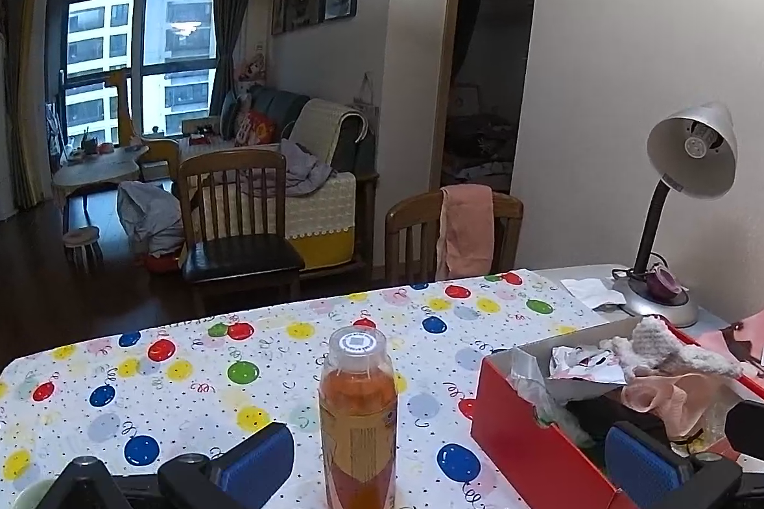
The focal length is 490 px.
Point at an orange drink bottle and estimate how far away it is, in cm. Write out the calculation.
Pixel: (360, 430)
Edges: (320, 422), (396, 422)
Size in the image = 396 - 320 = 76 px
Actual size ≈ 6.2 cm
Depth = focal length * actual size / size in the image = 490 * 6.2 / 76 = 40.0 cm
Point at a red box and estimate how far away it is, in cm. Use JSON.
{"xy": [543, 456], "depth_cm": 42.5}
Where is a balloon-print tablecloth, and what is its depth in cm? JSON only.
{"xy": [183, 391], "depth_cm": 54.1}
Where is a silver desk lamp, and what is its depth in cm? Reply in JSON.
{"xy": [705, 166], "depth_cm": 62.7}
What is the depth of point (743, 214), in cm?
82.8
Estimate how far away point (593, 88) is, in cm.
108.8
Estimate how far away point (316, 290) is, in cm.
219.6
